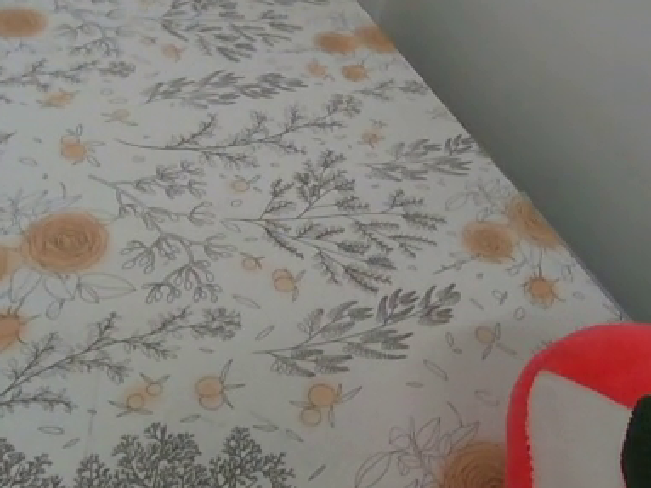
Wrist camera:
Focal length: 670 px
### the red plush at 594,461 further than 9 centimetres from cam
Yep.

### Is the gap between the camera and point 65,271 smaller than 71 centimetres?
Yep.

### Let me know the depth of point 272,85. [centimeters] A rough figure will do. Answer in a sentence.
I'd estimate 44 centimetres.

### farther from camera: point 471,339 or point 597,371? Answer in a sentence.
The more distant is point 471,339.

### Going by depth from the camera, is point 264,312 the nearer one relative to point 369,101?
Yep.

